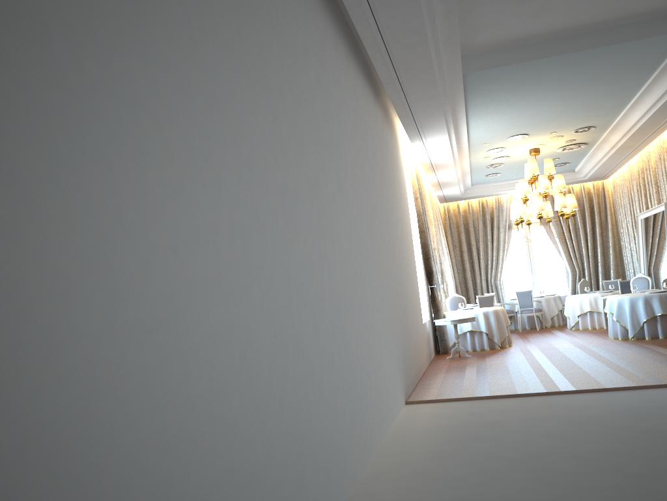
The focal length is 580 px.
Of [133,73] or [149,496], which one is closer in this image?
[149,496]

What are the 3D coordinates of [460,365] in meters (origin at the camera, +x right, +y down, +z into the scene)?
(2.22, 2.01, 10.08)

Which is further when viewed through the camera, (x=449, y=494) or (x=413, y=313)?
(x=413, y=313)

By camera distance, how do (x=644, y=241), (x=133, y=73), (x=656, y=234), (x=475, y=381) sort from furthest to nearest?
(x=644, y=241) > (x=656, y=234) > (x=475, y=381) > (x=133, y=73)

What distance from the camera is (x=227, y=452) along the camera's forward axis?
2.38 metres

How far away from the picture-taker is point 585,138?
12.8 metres

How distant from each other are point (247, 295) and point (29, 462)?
148 centimetres

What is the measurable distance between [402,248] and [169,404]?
725 centimetres

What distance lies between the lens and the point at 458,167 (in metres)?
13.5

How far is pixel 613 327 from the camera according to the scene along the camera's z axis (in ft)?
37.9

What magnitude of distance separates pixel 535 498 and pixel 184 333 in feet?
8.87

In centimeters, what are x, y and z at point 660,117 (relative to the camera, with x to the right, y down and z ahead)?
(608, -246, 1072)

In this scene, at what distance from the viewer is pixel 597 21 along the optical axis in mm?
7495

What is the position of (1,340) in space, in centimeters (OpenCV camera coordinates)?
(-77, 21, 134)

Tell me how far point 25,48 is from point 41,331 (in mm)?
751

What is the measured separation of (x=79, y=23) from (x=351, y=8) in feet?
13.5

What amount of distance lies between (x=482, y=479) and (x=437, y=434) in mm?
1446

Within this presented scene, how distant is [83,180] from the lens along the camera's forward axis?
1710 mm

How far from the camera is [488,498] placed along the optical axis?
3.78 m

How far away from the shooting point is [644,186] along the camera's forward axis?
46.2ft

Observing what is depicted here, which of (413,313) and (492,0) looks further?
(413,313)

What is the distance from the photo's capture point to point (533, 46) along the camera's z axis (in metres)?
7.94

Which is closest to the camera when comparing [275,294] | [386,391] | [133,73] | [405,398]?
[133,73]
